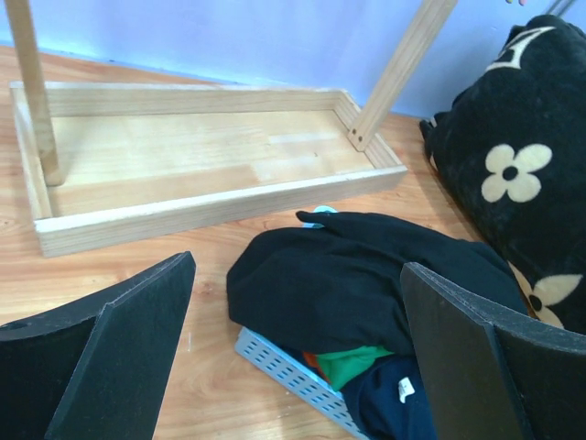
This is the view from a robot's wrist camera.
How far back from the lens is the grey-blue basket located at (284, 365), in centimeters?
35.8 cm
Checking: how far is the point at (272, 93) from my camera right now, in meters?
0.654 m
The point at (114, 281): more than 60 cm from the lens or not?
no
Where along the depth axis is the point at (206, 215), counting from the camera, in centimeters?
46.8 cm
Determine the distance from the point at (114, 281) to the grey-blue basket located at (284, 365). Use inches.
8.3 in
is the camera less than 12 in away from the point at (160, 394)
yes
